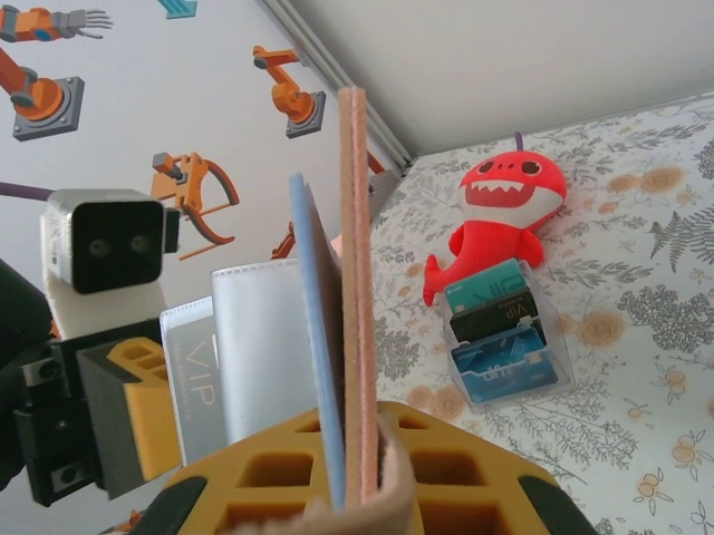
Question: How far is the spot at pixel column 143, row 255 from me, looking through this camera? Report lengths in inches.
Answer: 8.0 in from the camera.

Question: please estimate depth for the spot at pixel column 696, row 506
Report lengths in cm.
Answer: I'd say 29.5 cm.

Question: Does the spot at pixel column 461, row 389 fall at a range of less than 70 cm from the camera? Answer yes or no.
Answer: Yes

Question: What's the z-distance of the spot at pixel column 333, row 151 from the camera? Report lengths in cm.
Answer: Its depth is about 90.1 cm.

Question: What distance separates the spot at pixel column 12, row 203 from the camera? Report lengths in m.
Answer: Roughly 0.611 m from the viewpoint.

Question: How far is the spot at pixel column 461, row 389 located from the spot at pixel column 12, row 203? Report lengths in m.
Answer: Roughly 0.649 m in a straight line.

